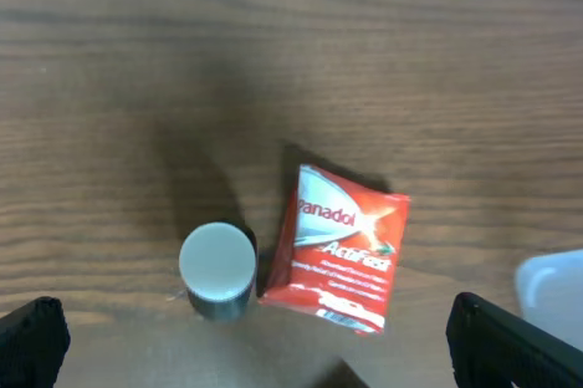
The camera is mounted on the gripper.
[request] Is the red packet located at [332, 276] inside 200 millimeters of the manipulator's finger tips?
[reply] Yes
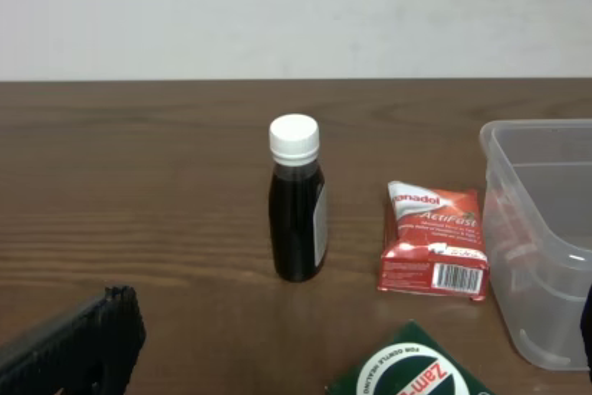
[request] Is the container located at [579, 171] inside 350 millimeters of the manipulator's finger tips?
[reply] Yes
